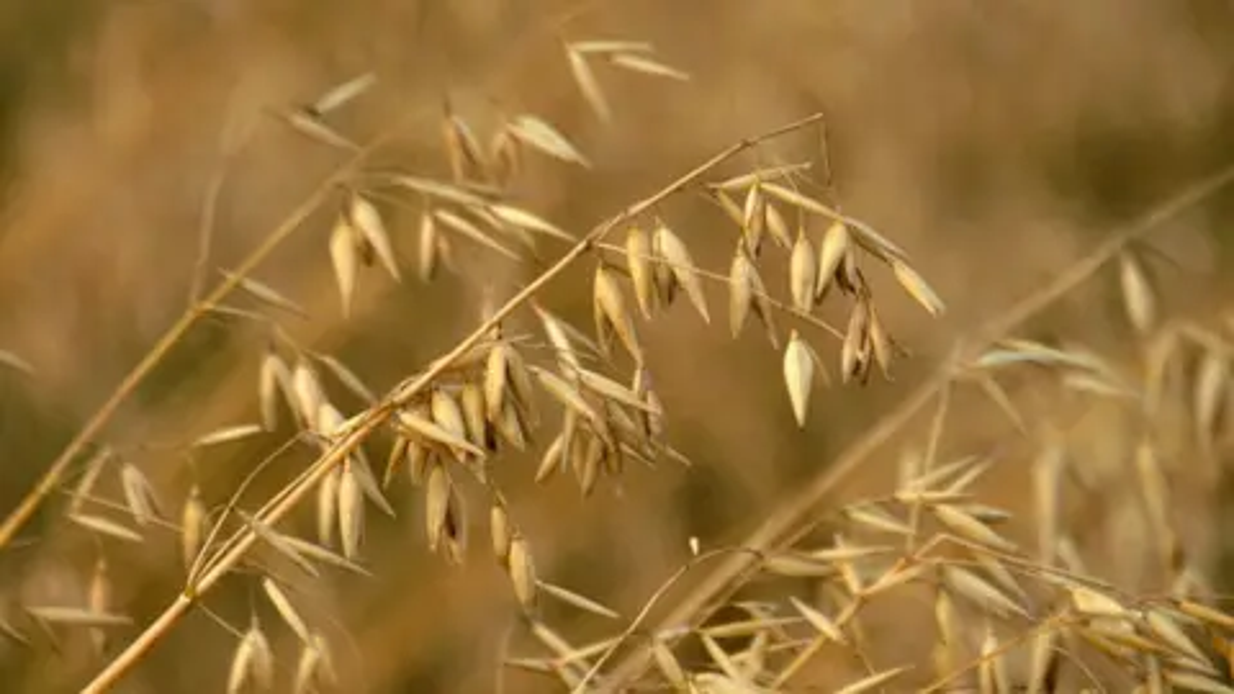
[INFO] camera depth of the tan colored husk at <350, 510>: 58.5 cm
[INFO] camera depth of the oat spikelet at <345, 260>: 65.1 cm
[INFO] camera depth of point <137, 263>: 85.1 cm
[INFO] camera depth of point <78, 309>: 84.2 cm
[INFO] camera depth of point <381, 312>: 83.0 cm
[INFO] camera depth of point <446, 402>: 57.1 cm
